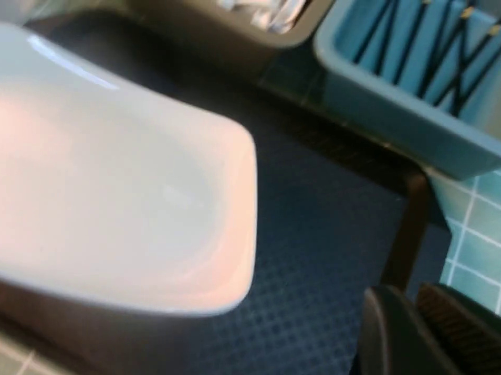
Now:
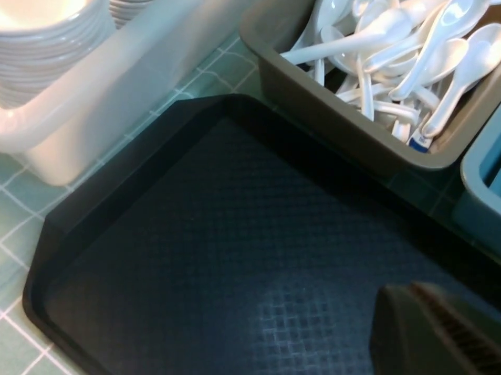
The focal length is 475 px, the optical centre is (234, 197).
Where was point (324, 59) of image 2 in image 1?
out of view
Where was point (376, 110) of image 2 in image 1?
[236, 4]
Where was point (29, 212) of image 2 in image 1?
out of view
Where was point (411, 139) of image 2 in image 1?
[272, 28]
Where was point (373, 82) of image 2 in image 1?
out of view
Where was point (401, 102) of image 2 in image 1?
out of view
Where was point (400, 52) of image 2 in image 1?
out of view
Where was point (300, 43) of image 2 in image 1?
out of view
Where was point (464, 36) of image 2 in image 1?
out of view
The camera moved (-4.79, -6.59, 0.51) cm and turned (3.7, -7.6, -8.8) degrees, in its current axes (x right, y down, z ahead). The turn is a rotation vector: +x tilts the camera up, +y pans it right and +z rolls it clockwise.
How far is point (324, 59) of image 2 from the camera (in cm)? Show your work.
Match in image 1: out of view, so can't triangulate
Depth ≈ 48.1 cm
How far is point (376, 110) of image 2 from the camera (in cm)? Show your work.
Match in image 1: (236, 4)
Lens distortion: small
Corrected for the turn = (236, 4) rotated by (-3.7, 7.6, 8.8) degrees = (325, 44)
Shift in y = 44 - 110 = -66 px
Pixels from centre = 44 - 197 = -153 px
Depth = (focal length · move down - pixels from centre · move ahead) / shift = (475 · (-6.59) - (-153) · 0.51) / (-66) = (-3130.25 - (-78.03)) / (-66) = -3052.22 / (-66) = 46.2 cm
